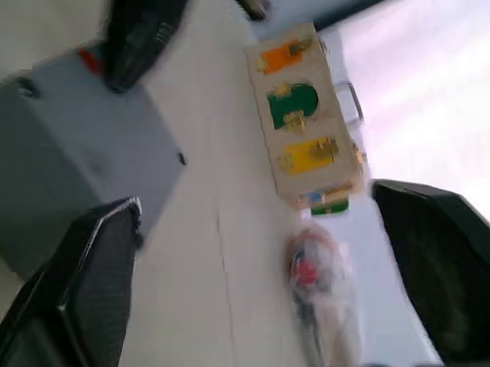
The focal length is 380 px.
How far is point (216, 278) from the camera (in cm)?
29.5
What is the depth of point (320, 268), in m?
0.488
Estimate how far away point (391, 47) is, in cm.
85.2
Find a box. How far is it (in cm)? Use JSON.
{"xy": [313, 154], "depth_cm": 53.7}
